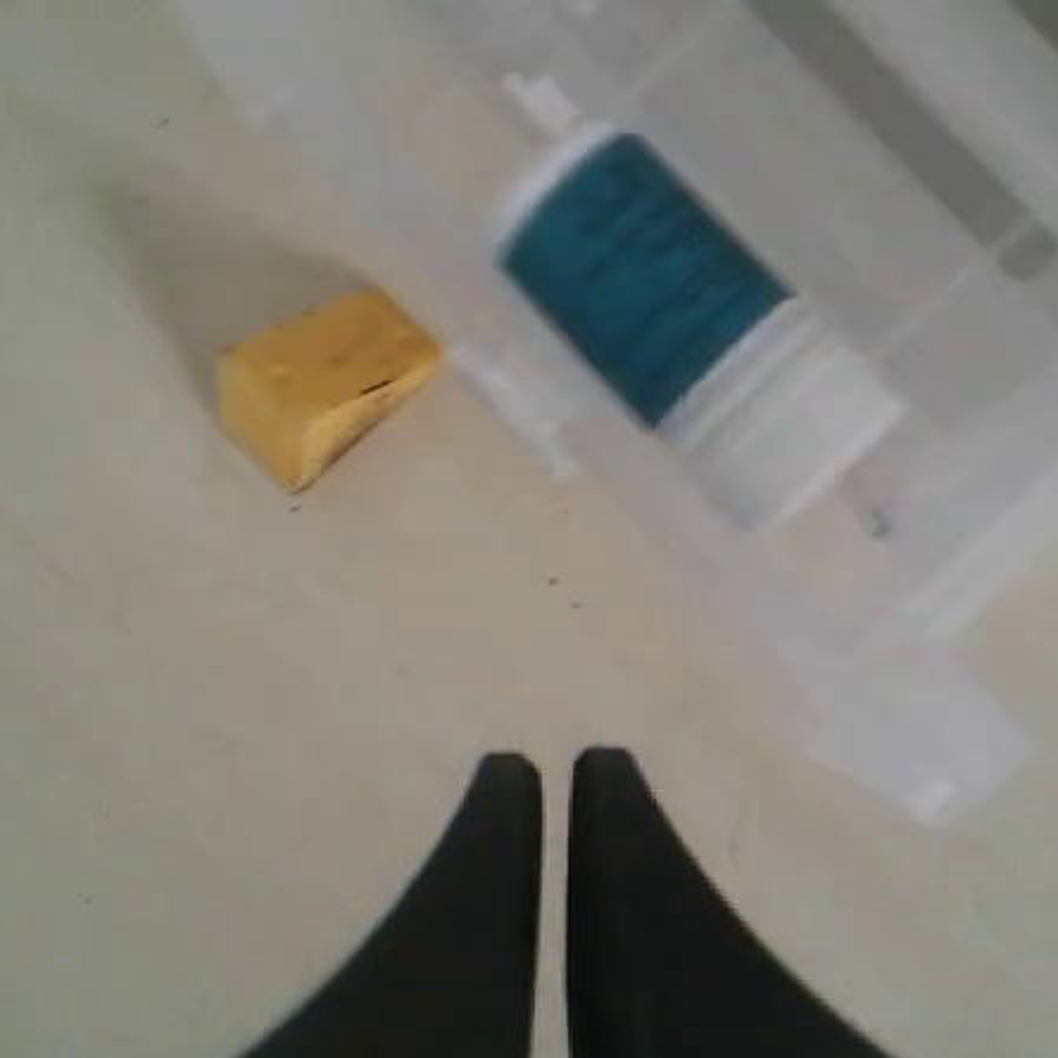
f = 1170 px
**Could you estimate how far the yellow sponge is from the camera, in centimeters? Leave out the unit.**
34.1

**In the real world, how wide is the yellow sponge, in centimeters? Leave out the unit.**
4.1

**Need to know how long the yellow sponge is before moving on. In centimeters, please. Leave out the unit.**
6.6

